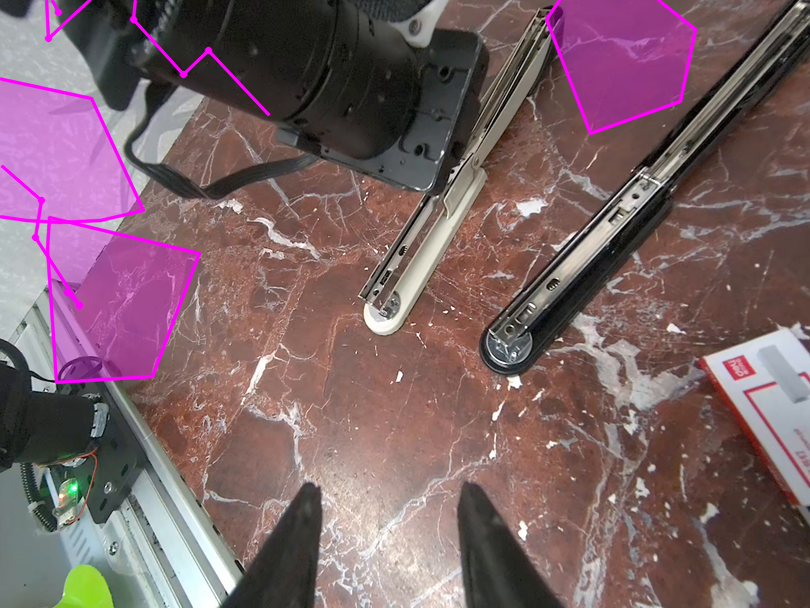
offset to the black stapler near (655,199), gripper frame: Right 17 cm, up 4 cm, forward 15 cm
